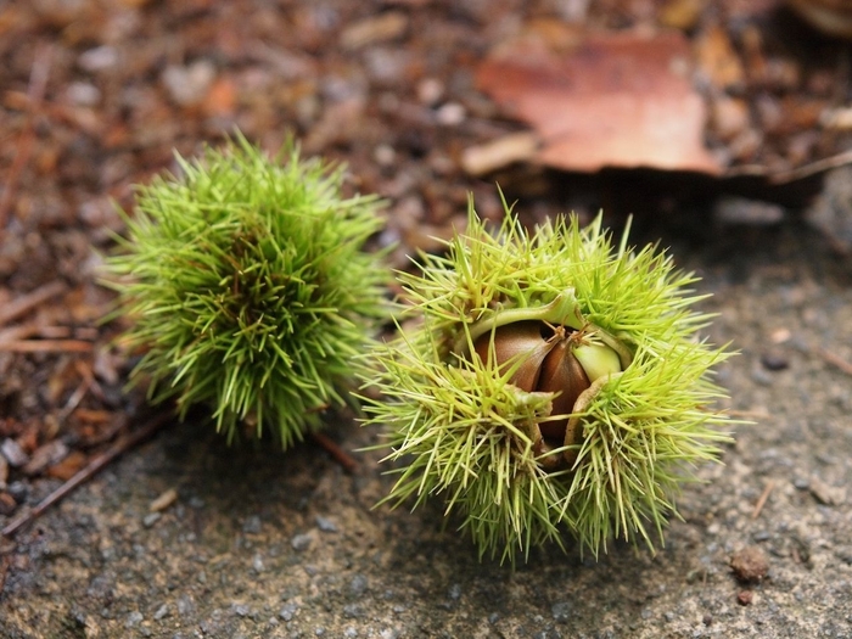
width (the closed green chestnut burr at pixel x=250, y=289) = 0.06 meters
the green spiky ball at pixel x=510, y=421 est. width = 0.06 meters
proximity winner the fallen leaf at pixel x=604, y=100 vs the green spiky ball at pixel x=510, y=421 = the green spiky ball
camera depth of the closed green chestnut burr at pixel x=250, y=289 = 0.23 meters
